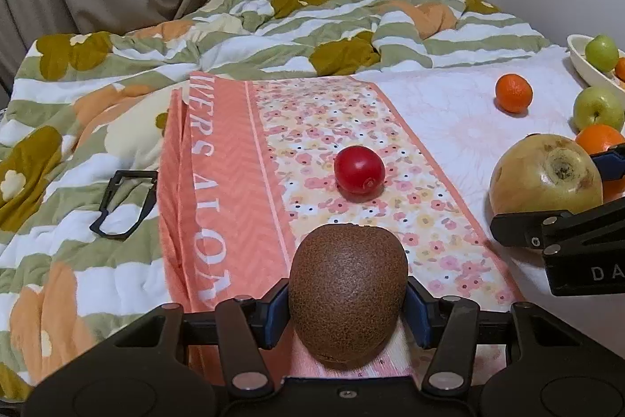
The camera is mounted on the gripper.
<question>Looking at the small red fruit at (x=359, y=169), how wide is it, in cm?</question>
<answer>3.1 cm</answer>
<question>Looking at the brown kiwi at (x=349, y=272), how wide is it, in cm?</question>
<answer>4.7 cm</answer>
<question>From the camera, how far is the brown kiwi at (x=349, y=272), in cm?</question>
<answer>12.7 cm</answer>
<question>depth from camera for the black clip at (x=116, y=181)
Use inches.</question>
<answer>18.9 in</answer>
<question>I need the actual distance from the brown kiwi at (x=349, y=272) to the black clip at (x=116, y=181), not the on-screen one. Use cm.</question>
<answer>54.5 cm</answer>
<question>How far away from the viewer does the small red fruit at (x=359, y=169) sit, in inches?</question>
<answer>7.8 in</answer>
